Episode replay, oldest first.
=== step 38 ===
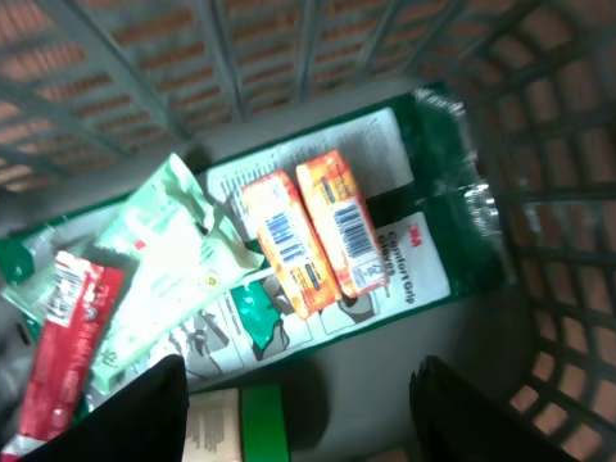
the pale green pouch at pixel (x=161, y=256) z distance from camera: 0.236m
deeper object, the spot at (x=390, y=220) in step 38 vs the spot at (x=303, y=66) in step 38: the spot at (x=390, y=220) in step 38
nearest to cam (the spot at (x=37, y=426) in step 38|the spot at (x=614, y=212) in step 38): the spot at (x=614, y=212) in step 38
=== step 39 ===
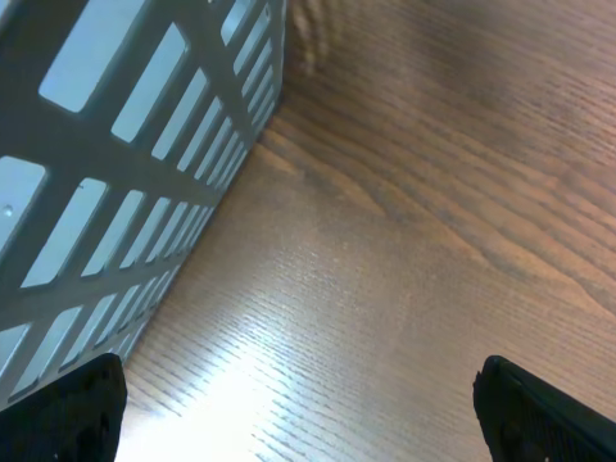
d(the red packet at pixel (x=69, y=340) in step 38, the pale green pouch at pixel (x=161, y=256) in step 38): 0.067m
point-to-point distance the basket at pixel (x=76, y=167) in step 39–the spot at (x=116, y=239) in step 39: 0.046m
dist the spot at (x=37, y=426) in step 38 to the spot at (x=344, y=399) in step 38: 0.189m
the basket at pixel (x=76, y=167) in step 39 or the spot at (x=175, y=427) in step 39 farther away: the spot at (x=175, y=427) in step 39
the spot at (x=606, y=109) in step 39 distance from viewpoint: 0.273m
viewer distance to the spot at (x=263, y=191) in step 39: 0.277m
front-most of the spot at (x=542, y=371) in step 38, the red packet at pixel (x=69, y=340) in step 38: the red packet at pixel (x=69, y=340) in step 38
